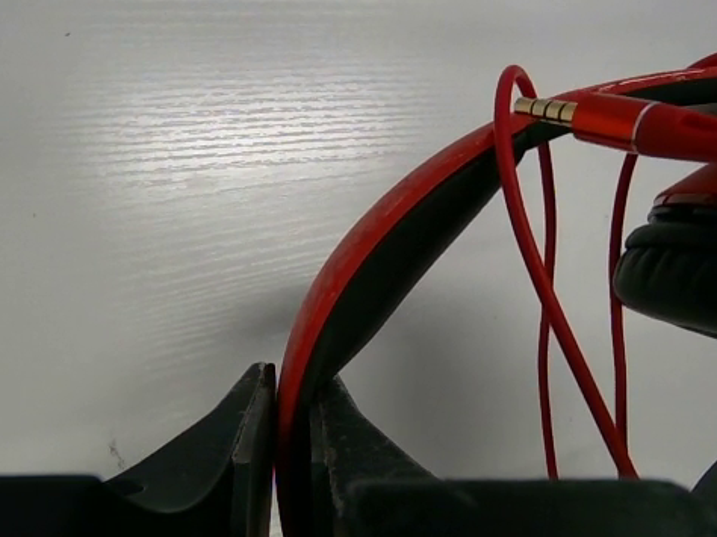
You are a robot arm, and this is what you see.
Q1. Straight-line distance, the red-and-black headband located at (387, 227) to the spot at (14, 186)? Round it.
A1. Around 0.15 meters, point to point.

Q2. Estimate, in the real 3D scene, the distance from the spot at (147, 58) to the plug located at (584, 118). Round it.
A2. That's roughly 0.16 meters.

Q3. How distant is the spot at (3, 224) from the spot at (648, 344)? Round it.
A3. Just about 0.29 meters.

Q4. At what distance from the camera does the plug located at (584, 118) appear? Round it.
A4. I'd estimate 0.11 meters.

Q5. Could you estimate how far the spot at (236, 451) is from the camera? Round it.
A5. It's roughly 0.09 meters from the lens.

